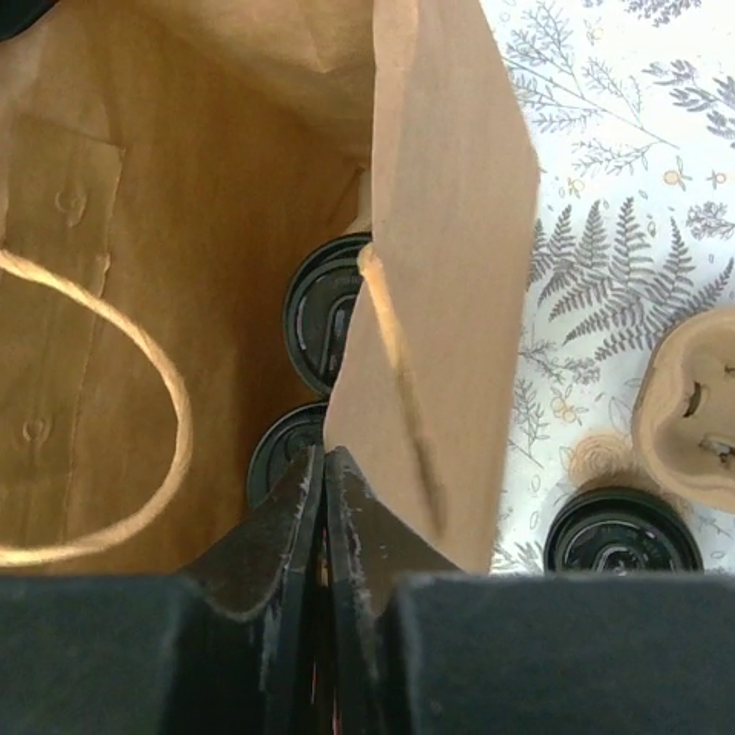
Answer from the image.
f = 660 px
In the pointing direction, the distance still to close between the jaws and the black lid located at x=616, y=535 is ten centimetres.
To bring the tool in line with the black lid located at x=616, y=535, nudge it right.
